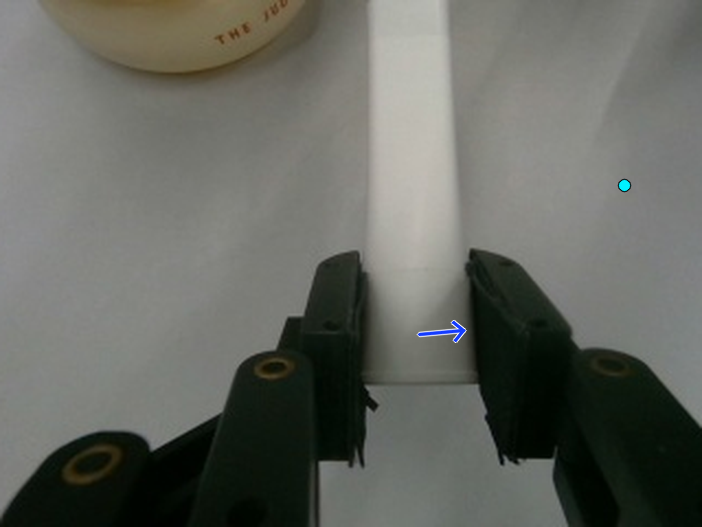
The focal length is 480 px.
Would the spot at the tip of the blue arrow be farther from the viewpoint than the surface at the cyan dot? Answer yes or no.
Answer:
no
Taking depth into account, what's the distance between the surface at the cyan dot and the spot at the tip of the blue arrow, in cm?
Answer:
11.9 centimeters
